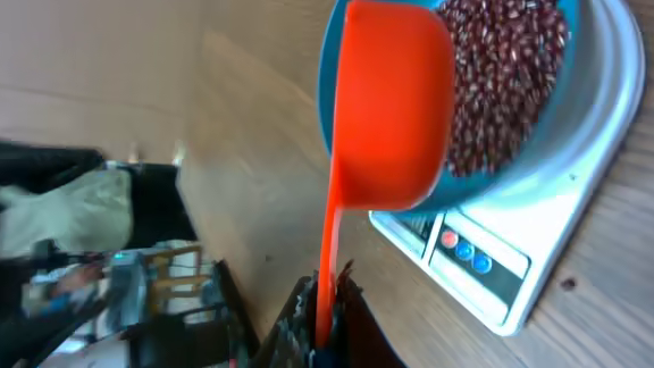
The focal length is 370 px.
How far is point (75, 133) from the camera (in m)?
0.84
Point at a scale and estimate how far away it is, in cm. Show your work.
Position in the image: (486, 247)
Endpoints: (436, 281), (641, 45)
Span in pixels = √((641 - 436)² + (281 - 45)²) = 313 px
Physical span ≈ 19.0 cm
Depth = focal length · physical span / span in pixels = 370 · 19.0 / 313 = 22.5 cm
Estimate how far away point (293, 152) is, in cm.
49.3
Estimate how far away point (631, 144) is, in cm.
19.6
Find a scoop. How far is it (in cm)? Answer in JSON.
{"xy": [395, 80], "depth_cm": 9.2}
